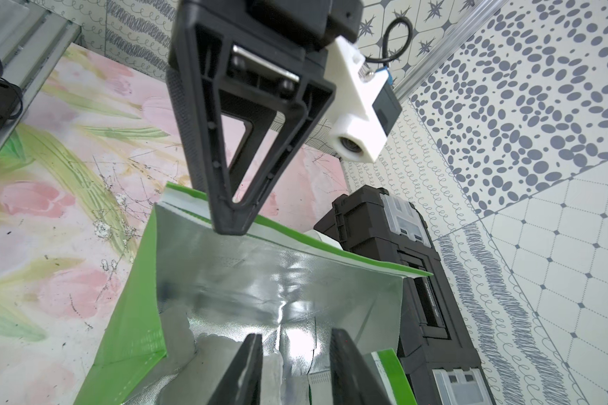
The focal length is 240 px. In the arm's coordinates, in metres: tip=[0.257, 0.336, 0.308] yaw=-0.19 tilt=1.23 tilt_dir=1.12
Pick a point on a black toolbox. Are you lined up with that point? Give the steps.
Black toolbox: pixel (379, 229)
Spot straight below the gripper: (146, 387)
Error right in the image ≈ 0.258 m
Error up in the image ≈ 0.215 m
Image right, in the arm's axes = (cos(yaw), sin(yaw)) = (cos(-0.19), sin(-0.19)) = (0.982, -0.189)
Image up, in the arm's axes = (-sin(yaw), cos(yaw)) = (0.189, 0.982)
Move = error right × image right + error up × image up = 0.258 × (0.982, -0.189) + 0.215 × (0.189, 0.982) = (0.294, 0.162) m
New position = tip + move = (0.257, 0.336) + (0.294, 0.162) = (0.551, 0.498) m
Distance to move = √(0.294² + 0.162²) = 0.336 m
Lined up (within 0.02 m)? 0.336 ≥ 0.02, so no
